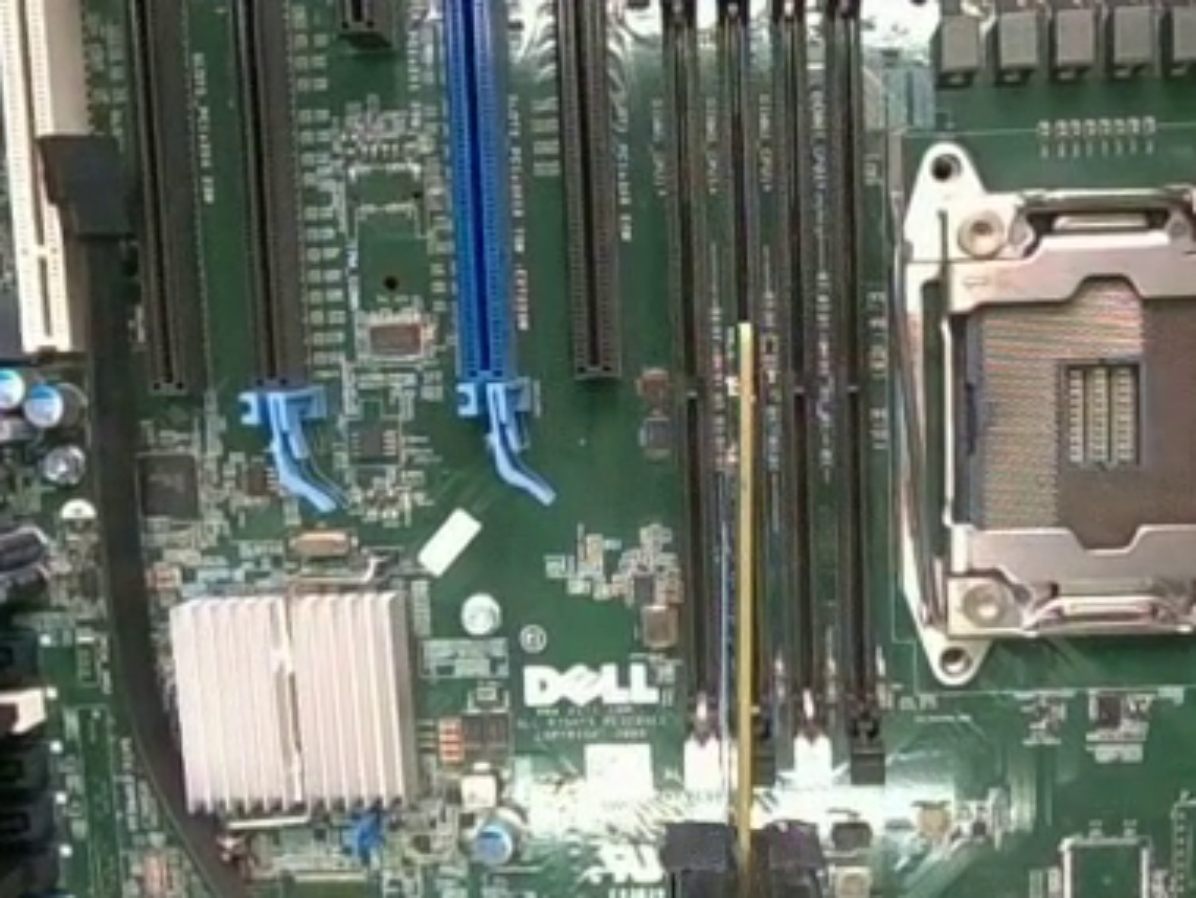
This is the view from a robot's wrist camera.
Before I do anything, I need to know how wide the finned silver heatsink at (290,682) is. Best guess: 1.8 inches.
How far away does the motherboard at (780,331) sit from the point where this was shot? 9.3 inches.
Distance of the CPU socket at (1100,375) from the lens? 9.2 inches or so.
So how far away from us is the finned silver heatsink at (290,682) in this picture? About 9.5 inches.
